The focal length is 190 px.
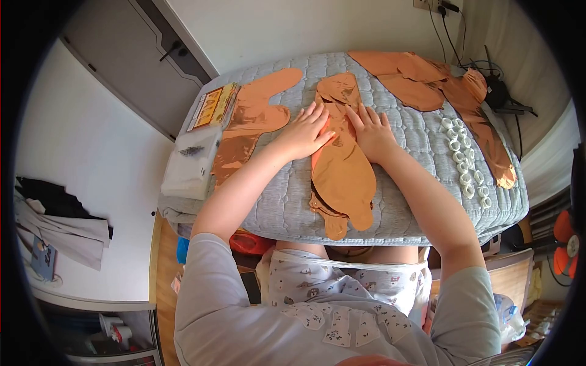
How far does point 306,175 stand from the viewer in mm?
399

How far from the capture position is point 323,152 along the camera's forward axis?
1.278ft

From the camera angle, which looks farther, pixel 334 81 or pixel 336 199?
pixel 334 81

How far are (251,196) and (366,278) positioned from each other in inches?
16.47

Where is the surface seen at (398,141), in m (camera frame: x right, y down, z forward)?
(0.219, -0.109, 0.368)

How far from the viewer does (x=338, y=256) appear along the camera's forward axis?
102.8cm

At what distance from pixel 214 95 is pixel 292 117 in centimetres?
36.0

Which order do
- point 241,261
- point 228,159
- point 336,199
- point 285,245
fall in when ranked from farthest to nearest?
point 241,261, point 285,245, point 228,159, point 336,199

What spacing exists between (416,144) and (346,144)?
168mm

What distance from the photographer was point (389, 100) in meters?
0.411

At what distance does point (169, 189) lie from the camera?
0.479m

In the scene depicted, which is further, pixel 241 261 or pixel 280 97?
pixel 241 261

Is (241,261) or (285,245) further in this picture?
(241,261)

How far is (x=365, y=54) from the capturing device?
1.606ft

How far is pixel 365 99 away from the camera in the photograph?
428mm

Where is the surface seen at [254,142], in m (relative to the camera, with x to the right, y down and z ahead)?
(-0.117, -0.122, 0.461)

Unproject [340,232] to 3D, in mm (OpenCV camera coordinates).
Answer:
(78, 80, 345)

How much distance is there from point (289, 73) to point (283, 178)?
0.378 m

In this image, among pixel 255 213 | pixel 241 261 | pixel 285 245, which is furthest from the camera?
pixel 241 261

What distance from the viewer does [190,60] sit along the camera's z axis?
2.250 ft

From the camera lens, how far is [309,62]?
0.529 metres

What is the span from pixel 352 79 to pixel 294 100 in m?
0.183

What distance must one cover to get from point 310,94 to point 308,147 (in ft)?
0.664
